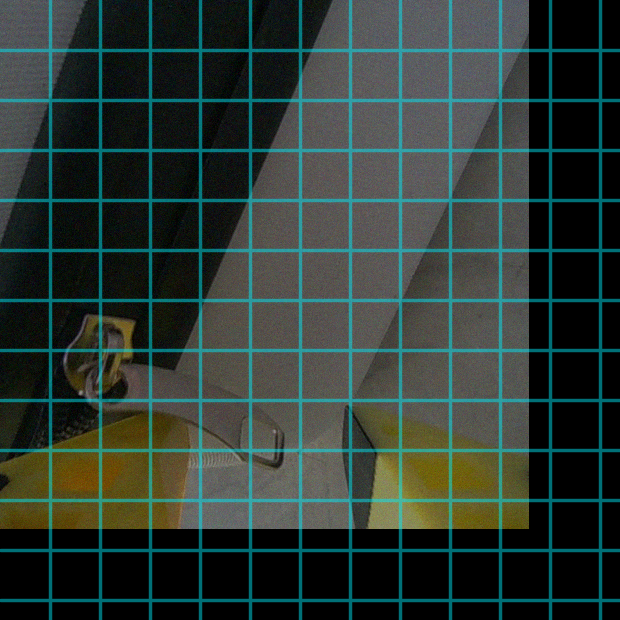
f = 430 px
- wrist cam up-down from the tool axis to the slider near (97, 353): 26 millimetres up
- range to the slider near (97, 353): 74 millimetres
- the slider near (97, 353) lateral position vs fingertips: 29 millimetres to the left
